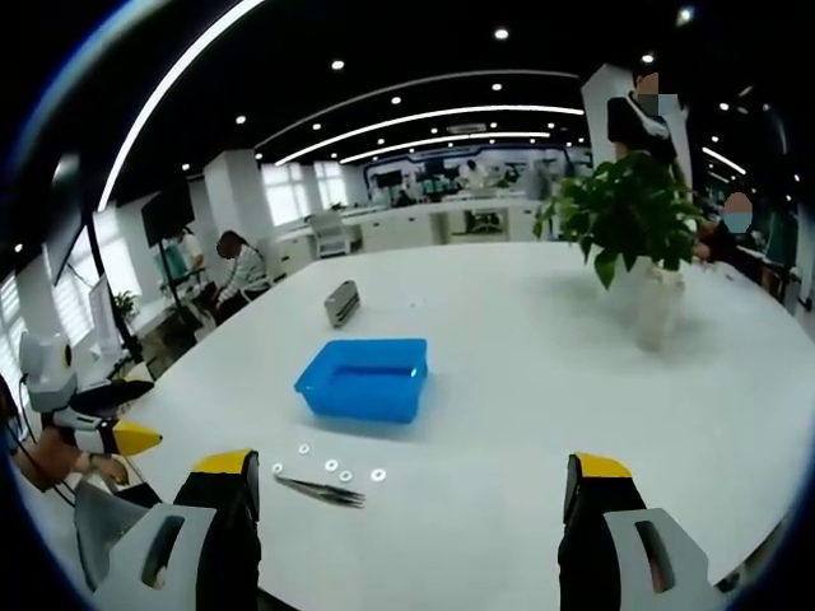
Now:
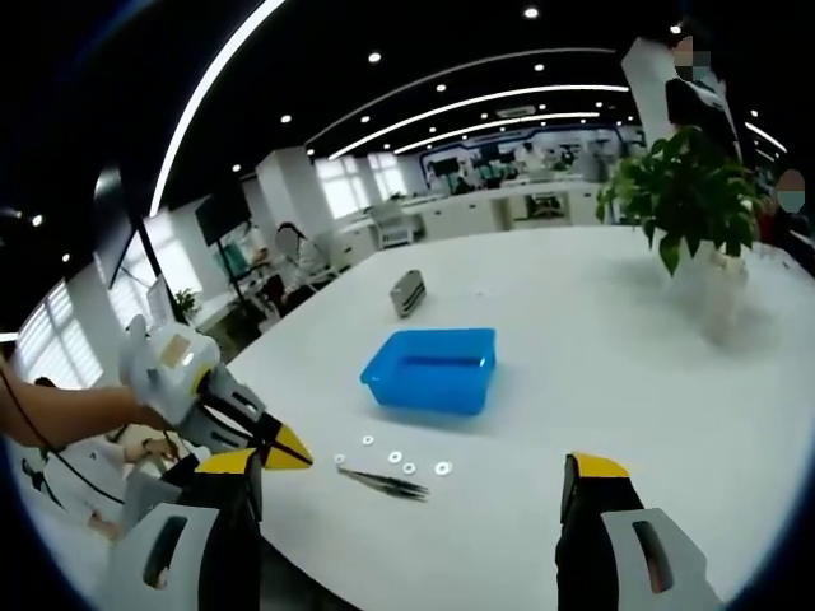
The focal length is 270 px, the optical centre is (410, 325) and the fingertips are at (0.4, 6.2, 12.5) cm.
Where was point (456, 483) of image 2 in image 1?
[391, 489]
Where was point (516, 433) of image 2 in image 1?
[449, 439]
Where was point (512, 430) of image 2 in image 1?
[446, 437]
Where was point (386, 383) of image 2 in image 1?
[320, 392]
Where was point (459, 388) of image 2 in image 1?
[391, 397]
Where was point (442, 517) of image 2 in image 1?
[378, 523]
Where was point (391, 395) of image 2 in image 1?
[326, 404]
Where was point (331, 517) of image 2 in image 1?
[273, 526]
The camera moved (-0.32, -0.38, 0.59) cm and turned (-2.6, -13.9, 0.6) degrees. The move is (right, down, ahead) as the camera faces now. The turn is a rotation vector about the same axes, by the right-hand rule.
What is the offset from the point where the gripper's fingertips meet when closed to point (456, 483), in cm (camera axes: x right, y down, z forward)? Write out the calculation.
Same point in image 1: (391, 489)
Lens distortion: too large to triangulate
Depth ~ 24.1 cm
Right of the camera ~ 4.7 cm
Down from the camera ~ 16.2 cm
Offset = (right, down, depth) - fingertips = (4.7, 16.2, 24.1) - (0.4, 6.2, 12.5) = (4.3, 10.0, 11.6) cm
If I closed now, would that point be between the fingertips? no
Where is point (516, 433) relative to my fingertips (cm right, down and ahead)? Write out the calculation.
Same point in image 1: (449, 439)
Lens distortion: too large to triangulate
Depth ~ 27.0 cm
Right of the camera ~ 11.9 cm
Down from the camera ~ 12.2 cm
Offset = (right, down, depth) - fingertips = (11.9, 12.2, 27.0) - (0.4, 6.2, 12.5) = (11.5, 6.0, 14.5) cm
If I closed now, would that point be between the fingertips? no
